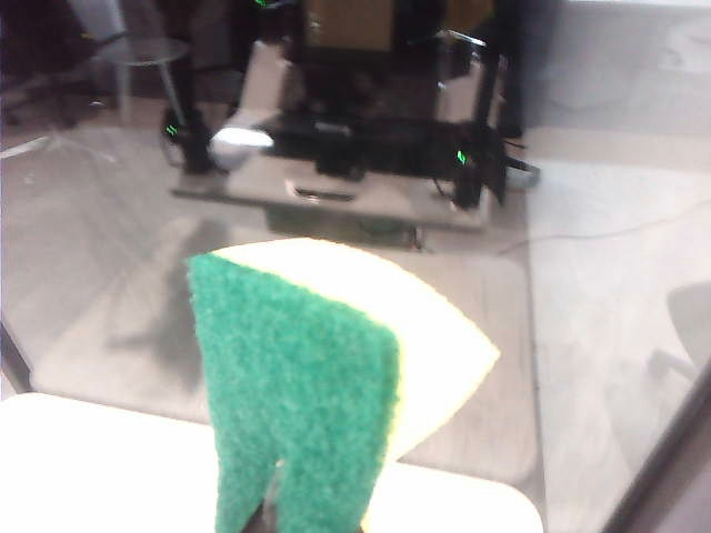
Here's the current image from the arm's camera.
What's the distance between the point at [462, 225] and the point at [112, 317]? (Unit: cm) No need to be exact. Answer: 66 cm.
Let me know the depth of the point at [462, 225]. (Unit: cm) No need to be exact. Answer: 103 cm.
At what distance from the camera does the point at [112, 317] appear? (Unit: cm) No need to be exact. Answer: 83 cm.
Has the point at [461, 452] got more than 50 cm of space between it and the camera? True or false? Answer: True.
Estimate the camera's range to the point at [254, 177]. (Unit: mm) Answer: 1168 mm.
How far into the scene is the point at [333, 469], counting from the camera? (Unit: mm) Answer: 84 mm.
